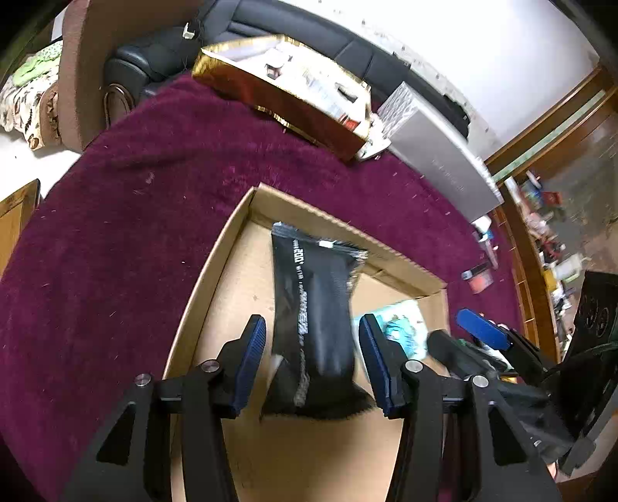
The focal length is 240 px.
Tell me: the purple cloth at (135, 232) or pixel (203, 92), which is nearer the camera?
The purple cloth at (135, 232).

What's the depth to the black foil packet at (313, 294) (cm)?
Approximately 13.8 centimeters.

Could you estimate how far pixel (383, 294) is from the camera (cm)?
Approximately 21.3 centimeters.

Depth reading at pixel (122, 333) (cm)?
Approximately 9.9 centimeters.

What depth does the camera see pixel (286, 452) at (cm)?
Approximately 11.4 centimeters.

Judging from the image, how far is the purple cloth at (135, 232) from the black foil packet at (313, 294) (cm)?
Approximately 12.4 centimeters.

Need the closer of pixel (463, 128) and pixel (171, 223) to the camera.
Pixel (171, 223).

How far into the scene is pixel (275, 295), counting from the camera (cm)?
Approximately 14.8 centimeters.

